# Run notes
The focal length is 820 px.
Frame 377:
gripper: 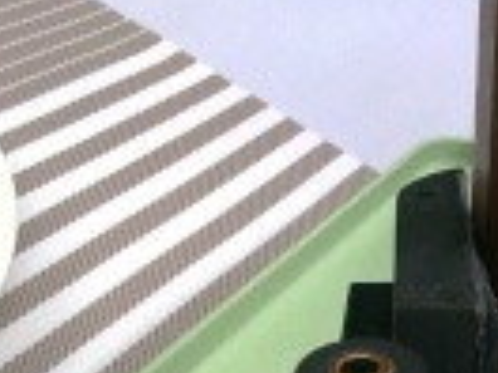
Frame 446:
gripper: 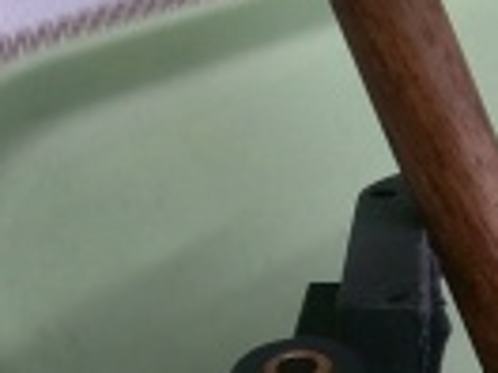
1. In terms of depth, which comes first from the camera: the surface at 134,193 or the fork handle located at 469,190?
fork handle located at 469,190
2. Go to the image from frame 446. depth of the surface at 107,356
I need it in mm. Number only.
130
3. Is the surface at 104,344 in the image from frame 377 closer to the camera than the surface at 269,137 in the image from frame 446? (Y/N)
N
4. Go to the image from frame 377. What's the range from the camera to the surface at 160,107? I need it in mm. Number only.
397
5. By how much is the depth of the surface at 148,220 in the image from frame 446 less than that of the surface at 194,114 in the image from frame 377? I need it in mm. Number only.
254
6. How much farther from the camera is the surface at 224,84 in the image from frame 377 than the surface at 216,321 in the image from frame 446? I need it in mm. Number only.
283
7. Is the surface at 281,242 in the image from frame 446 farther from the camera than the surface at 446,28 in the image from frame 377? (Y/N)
N
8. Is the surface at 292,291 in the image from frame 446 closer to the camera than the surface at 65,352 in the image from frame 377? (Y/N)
Y
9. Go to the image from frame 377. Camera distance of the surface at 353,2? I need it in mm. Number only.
510
